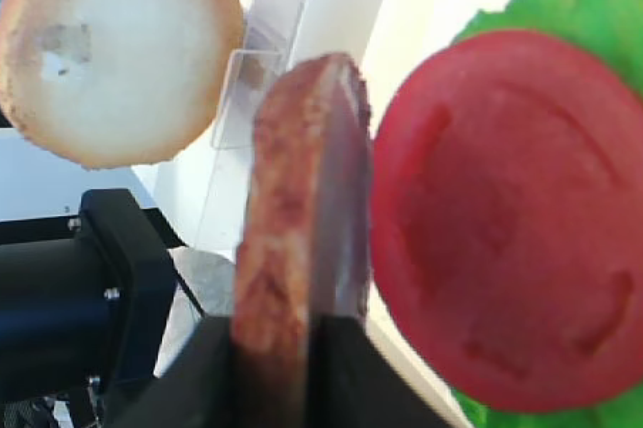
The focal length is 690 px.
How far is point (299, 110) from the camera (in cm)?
10.9
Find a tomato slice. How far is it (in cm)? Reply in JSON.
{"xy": [532, 221], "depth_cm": 14.6}
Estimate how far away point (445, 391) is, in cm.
21.5
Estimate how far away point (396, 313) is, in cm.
18.1
